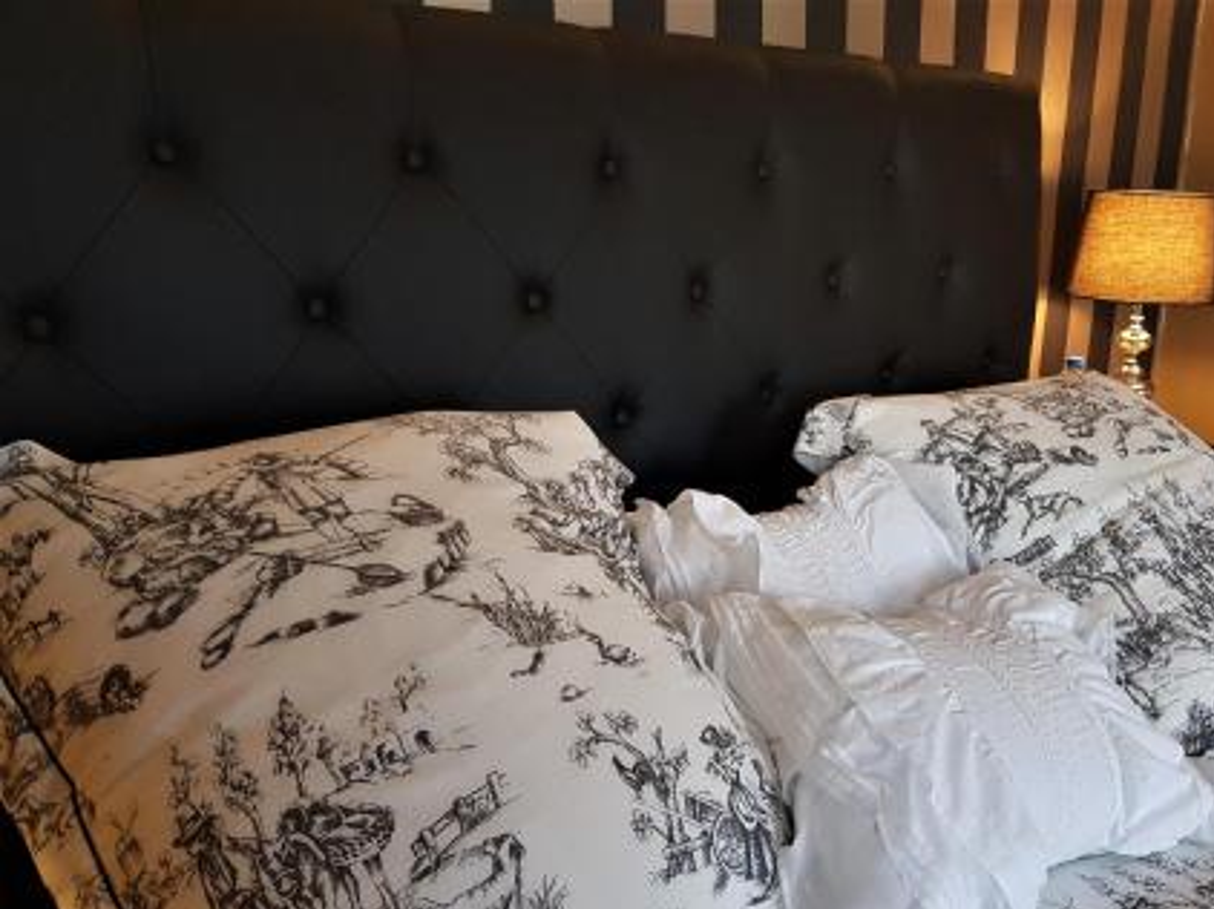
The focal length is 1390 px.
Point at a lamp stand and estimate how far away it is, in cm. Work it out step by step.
Location: (1134, 352)
Opposite edges: (1134, 306), (1140, 395)
Span in pixels = √((1140 - 1134)² + (395 - 306)²) = 89 px
Physical span ≈ 15.4 cm
Depth = focal length × physical span / span in pixels = 1390 × 15.4 / 89 = 240.5 cm
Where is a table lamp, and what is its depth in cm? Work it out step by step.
Location: (1149, 260)
Opposite edges: (1120, 378), (1169, 191)
Span in pixels = √((1169 - 1120)² + (378 - 191)²) = 193 px
Physical span ≈ 30.6 cm
Depth = focal length × physical span / span in pixels = 1390 × 30.6 / 193 = 220.4 cm
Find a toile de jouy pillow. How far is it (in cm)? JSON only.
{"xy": [1134, 542], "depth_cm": 151.5}
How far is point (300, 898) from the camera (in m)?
0.96
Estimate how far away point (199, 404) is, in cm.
130.3
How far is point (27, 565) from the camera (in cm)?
109.1
